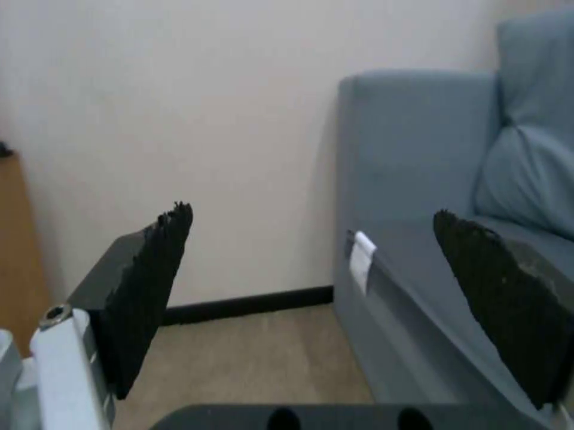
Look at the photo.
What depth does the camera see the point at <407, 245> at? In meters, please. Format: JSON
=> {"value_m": 0.624}
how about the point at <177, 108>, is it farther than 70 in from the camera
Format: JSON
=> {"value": false}
